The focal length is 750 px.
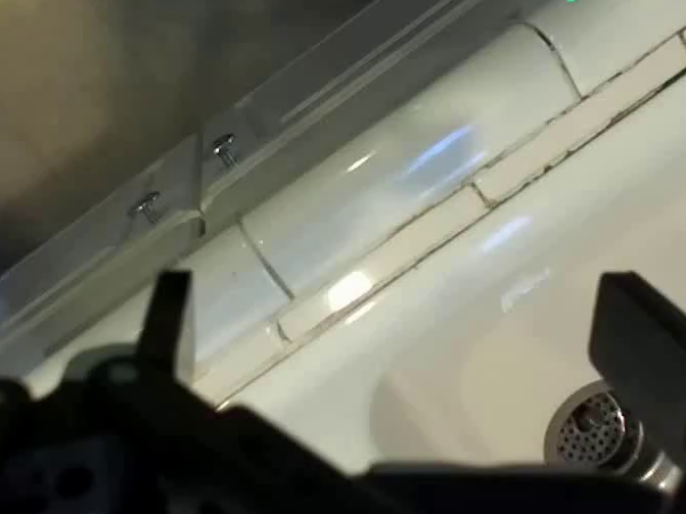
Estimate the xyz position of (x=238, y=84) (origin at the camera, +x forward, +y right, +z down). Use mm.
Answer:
(1017, -145, -239)

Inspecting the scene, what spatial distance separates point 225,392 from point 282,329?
0.133ft

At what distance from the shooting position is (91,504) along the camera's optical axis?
113 millimetres

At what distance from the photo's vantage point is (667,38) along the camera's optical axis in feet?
1.127

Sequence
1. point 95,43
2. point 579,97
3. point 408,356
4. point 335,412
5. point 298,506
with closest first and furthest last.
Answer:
point 298,506
point 579,97
point 335,412
point 408,356
point 95,43

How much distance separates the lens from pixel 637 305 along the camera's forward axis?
15.1 cm

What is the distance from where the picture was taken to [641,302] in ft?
0.494

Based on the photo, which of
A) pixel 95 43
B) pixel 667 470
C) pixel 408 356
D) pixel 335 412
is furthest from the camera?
pixel 95 43

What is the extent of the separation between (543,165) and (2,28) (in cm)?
85.5

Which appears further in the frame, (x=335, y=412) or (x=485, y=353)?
(x=485, y=353)

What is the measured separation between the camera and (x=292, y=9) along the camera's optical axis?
3.289ft

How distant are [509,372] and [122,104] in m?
0.657

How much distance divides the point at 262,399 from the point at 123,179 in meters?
0.744

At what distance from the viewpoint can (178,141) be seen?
102.9 cm

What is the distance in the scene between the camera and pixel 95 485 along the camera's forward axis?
113 millimetres

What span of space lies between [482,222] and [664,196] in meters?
0.298

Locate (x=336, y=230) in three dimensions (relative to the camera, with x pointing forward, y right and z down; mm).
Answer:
(341, -3, -12)

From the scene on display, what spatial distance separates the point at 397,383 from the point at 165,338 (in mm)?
463

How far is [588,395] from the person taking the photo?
2.085 feet

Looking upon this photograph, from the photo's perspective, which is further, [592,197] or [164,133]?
[164,133]

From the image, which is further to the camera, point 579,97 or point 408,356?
point 408,356

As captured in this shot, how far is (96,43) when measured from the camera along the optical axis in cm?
97.5

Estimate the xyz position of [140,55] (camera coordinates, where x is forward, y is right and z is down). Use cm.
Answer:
(98.8, -27.6, -27.5)
